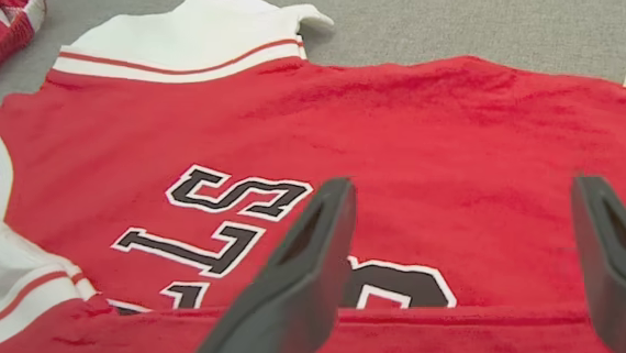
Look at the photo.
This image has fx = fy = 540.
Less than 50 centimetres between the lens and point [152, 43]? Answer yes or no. yes
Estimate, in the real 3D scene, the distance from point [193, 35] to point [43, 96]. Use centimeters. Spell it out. nine centimetres
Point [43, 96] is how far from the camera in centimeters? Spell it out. thirty-seven centimetres
